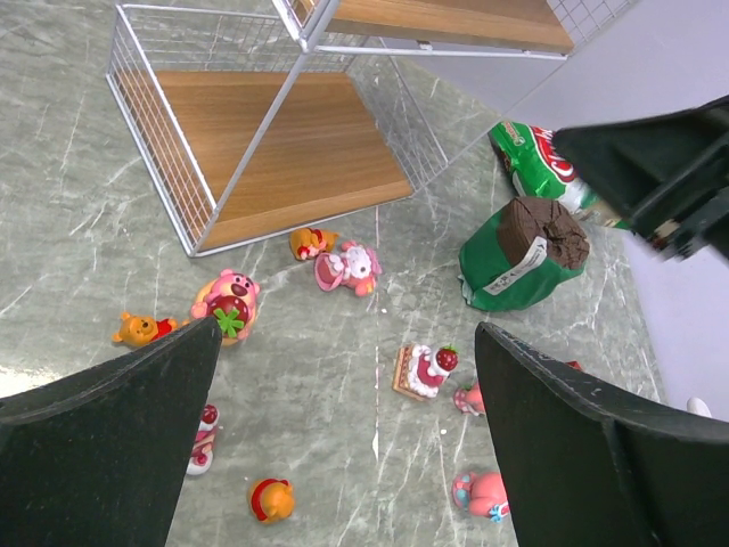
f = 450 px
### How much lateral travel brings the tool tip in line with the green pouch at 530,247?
right 18.9 cm

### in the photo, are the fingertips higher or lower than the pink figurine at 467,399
higher

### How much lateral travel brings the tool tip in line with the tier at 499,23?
right 10.2 cm

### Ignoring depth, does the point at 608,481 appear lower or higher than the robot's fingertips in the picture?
lower

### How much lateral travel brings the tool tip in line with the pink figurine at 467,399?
right 11.6 cm

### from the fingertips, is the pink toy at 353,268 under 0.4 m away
yes

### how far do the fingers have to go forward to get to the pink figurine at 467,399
12.1 cm

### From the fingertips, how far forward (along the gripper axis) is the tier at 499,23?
26.7 cm

